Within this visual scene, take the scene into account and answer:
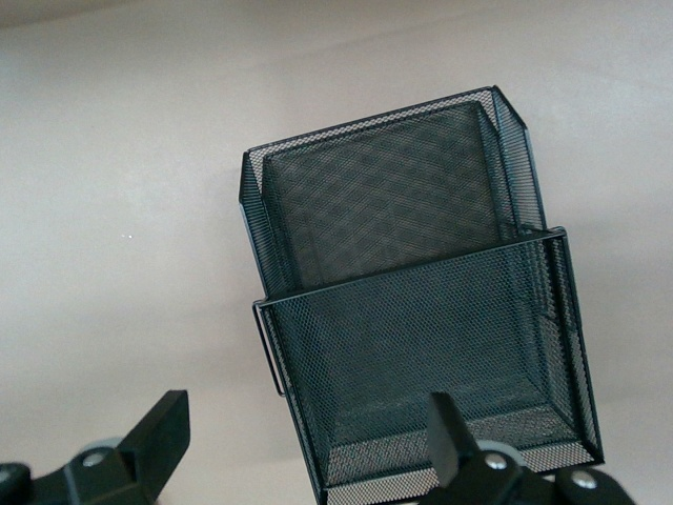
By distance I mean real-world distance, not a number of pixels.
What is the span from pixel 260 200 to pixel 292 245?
0.085m

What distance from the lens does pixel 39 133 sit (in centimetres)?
47.3

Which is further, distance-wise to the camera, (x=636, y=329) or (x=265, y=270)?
(x=636, y=329)

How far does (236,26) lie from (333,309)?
33.5 centimetres

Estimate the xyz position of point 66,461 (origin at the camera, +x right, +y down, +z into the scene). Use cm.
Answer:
(-36.0, 27.4, 53.3)

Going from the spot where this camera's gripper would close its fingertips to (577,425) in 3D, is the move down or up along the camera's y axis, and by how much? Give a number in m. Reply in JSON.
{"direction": "down", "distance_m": 0.093}

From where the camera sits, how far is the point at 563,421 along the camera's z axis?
386 mm

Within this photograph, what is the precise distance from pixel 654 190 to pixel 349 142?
0.339m

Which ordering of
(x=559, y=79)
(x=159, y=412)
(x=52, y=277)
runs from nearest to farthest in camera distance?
(x=159, y=412), (x=559, y=79), (x=52, y=277)

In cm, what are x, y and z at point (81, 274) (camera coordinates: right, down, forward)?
(-31.6, 2.4, 49.5)

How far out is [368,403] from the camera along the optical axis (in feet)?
1.606

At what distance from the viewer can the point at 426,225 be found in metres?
0.461

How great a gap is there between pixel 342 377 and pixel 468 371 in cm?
14.9

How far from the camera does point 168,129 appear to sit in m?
0.463

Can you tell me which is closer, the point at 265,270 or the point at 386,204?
the point at 265,270

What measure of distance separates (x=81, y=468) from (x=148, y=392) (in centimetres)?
46.3

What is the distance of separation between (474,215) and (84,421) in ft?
1.815

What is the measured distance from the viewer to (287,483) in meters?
0.519

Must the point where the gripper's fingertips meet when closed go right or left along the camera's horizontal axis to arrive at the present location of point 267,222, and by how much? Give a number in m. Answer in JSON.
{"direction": "left", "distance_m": 0.062}

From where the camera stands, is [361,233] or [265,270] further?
[361,233]

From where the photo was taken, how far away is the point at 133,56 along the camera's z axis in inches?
17.89

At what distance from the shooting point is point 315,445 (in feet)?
1.271

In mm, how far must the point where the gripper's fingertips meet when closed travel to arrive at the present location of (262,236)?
239

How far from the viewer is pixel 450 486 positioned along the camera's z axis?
9.2 centimetres

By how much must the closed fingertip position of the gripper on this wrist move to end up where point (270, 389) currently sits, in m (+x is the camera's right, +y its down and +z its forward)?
(-0.073, 0.108, 0.338)

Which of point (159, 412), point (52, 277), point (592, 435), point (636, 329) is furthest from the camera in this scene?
point (52, 277)

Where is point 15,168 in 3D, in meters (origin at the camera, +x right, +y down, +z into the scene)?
(-0.386, -0.102, 0.481)
